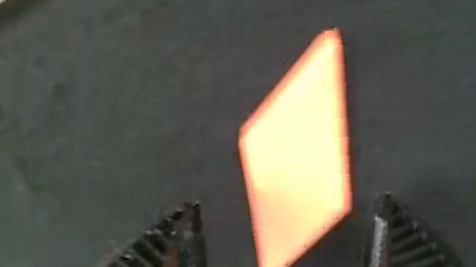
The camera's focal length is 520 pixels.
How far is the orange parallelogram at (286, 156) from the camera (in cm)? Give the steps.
Actual size ≈ 2.9 cm
Opposite edges: (241, 159), (346, 153)
Size in the image = √((346 − 241)² + (159 − 153)²) = 105 px
Distance = focal length × actual size / size in the image = 520 × 2.9 / 105 = 14.4 cm
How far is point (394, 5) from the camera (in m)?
0.12
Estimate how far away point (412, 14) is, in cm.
12.5
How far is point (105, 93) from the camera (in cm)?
13.7
